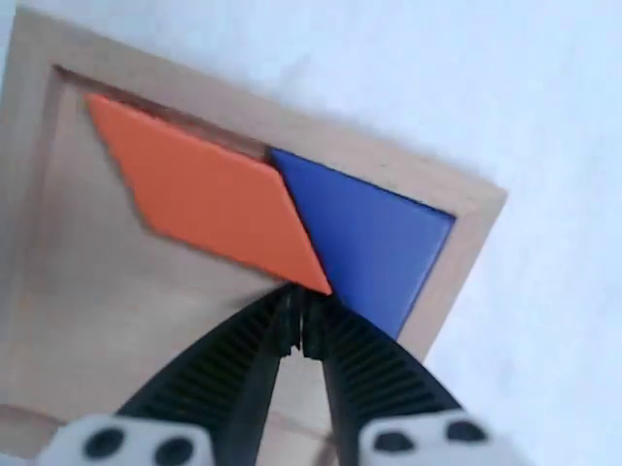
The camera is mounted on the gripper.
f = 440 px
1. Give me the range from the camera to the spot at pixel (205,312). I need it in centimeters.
12.9 centimeters or so.
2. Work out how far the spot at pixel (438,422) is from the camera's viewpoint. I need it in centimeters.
Depth: 7.6 centimeters.
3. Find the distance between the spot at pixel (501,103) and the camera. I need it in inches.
Looks like 4.3 inches.
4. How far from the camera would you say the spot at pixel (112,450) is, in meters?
Depth: 0.071 meters.
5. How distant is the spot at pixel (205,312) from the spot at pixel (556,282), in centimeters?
Approximately 10.1 centimeters.
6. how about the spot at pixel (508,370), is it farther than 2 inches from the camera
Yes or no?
yes
